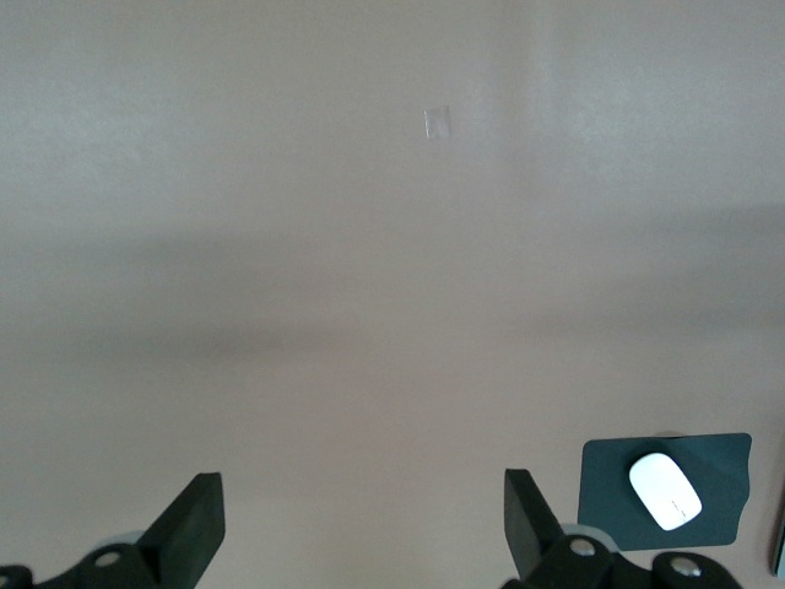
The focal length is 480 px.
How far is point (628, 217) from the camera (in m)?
0.49
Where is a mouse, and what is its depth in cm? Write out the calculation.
Position in the image: (665, 490)
Edges: (644, 503), (684, 475)
Size in pixels = sqrt((684 - 644)**2 + (503 - 475)**2) = 49 px
True size ~ 5.7 cm
Distance from the camera = focal length * true size / size in pixels = 480 * 5.7 / 49 = 55.8 cm
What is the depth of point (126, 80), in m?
0.44
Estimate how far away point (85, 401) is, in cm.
52.0
